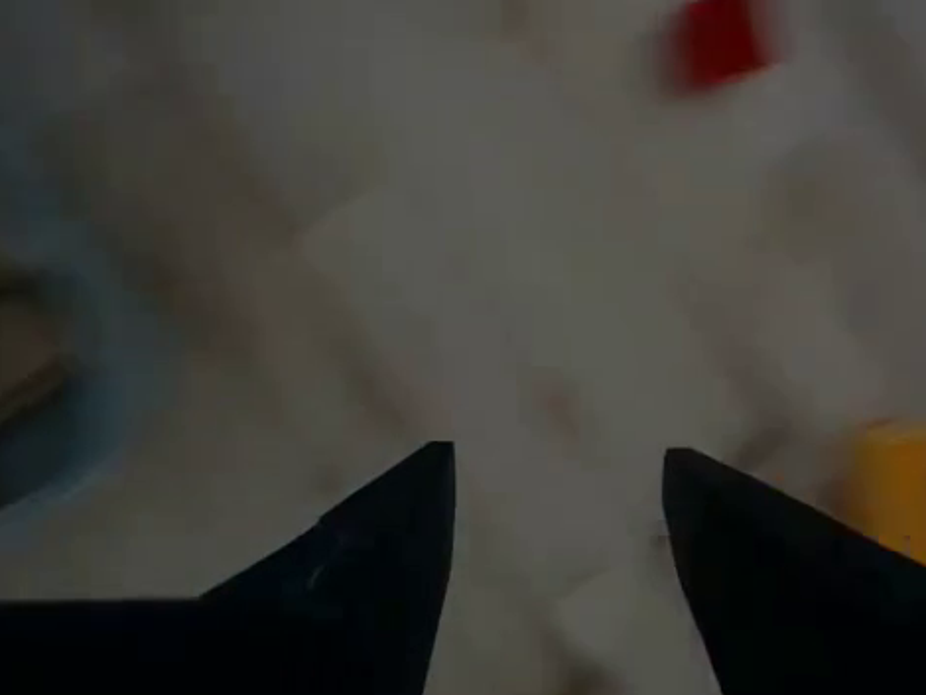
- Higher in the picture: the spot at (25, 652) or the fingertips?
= the fingertips
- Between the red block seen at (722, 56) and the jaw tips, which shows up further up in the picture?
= the red block seen at (722, 56)
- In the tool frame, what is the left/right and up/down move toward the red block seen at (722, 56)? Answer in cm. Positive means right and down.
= [7.2, -7.9]
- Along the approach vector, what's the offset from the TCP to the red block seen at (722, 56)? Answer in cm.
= 17.4
